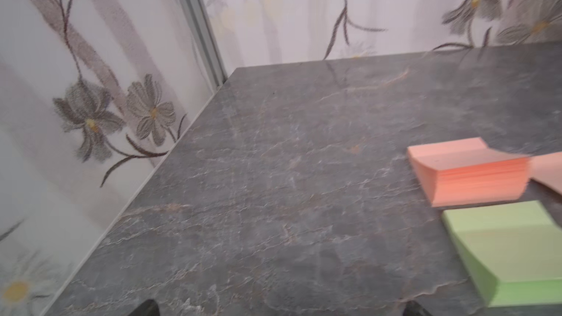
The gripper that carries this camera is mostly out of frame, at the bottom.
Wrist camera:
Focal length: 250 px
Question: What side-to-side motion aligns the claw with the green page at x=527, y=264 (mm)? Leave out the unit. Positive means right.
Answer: 182

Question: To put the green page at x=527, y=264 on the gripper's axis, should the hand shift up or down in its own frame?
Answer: down

